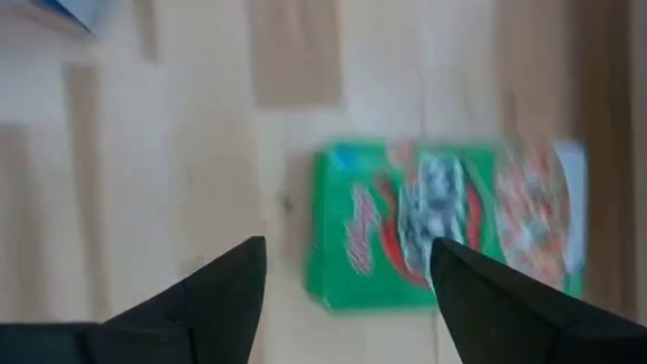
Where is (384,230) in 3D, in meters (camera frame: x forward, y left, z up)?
(0.151, -0.025, -0.020)

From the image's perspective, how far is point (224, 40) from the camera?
0.588 feet

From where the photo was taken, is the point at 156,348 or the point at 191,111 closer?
the point at 156,348

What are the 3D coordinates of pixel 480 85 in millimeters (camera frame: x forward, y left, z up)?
(199, -85, 52)

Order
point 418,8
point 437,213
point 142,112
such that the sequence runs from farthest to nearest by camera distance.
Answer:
point 418,8 → point 142,112 → point 437,213

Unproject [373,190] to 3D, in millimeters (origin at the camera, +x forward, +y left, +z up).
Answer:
(151, -21, -4)

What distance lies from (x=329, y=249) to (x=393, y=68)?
103 mm

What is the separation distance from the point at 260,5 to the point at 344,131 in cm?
7.6

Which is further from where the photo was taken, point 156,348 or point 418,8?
point 418,8

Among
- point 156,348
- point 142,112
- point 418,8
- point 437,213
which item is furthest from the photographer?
point 418,8

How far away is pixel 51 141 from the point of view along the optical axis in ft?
0.548

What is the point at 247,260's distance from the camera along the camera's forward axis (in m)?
0.085

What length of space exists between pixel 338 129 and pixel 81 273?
0.471 ft

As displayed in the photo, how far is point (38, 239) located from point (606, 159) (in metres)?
0.302

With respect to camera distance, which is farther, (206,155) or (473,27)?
(473,27)

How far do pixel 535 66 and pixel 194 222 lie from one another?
0.201 meters

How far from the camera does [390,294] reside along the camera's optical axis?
0.152 meters

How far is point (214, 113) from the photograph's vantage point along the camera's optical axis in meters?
0.178

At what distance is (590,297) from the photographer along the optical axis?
0.209 metres

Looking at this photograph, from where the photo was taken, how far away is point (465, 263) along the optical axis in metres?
0.086

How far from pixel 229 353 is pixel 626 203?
240mm

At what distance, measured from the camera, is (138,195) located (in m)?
0.173

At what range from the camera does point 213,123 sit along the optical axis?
17.8 cm
